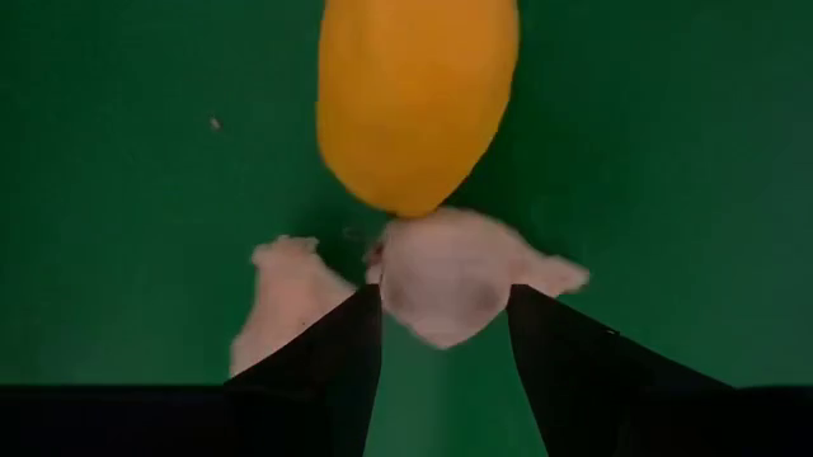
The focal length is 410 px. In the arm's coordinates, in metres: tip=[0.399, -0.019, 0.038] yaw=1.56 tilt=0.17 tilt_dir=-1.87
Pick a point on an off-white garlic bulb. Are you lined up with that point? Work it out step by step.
Off-white garlic bulb: pixel (437, 282)
Where the gripper would land: (450, 286)
Error right in the image ≈ -0.003 m
Error up in the image ≈ 0.001 m
Image right, in the arm's axes = (cos(yaw), sin(yaw)) = (cos(1.56), sin(1.56)) = (0.011, 1.000)
Image up, in the arm's axes = (-sin(yaw), cos(yaw)) = (-1.000, 0.011)
Move = error right × image right + error up × image up = -0.003 × (0.011, 1.000) + 0.001 × (-1.000, 0.011) = (-0.001, -0.003) m
Target = tip + move = (0.399, -0.019) + (-0.001, -0.003) = (0.398, -0.022) m
Length of the move = √((-0.001)² + (-0.003)²) = 0.003 m
Lined up (within 0.02 m)? 0.003 < 0.02, so yes
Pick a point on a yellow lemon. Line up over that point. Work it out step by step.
Yellow lemon: pixel (413, 103)
Where the gripper would land: (450, 286)
Error right in the image ≈ -0.008 m
Error up in the image ≈ 0.050 m
Image right, in the arm's axes = (cos(yaw), sin(yaw)) = (cos(1.56), sin(1.56)) = (0.011, 1.000)
Image up, in the arm's axes = (-sin(yaw), cos(yaw)) = (-1.000, 0.011)
Move = error right × image right + error up × image up = -0.008 × (0.011, 1.000) + 0.050 × (-1.000, 0.011) = (-0.050, -0.007) m
Target = tip + move = (0.399, -0.019) + (-0.050, -0.007) = (0.349, -0.026) m
Length of the move = √((-0.050)² + (-0.007)²) = 0.050 m
Lined up to begin with (within 0.02 m)? 0.050 ≥ 0.02, so no
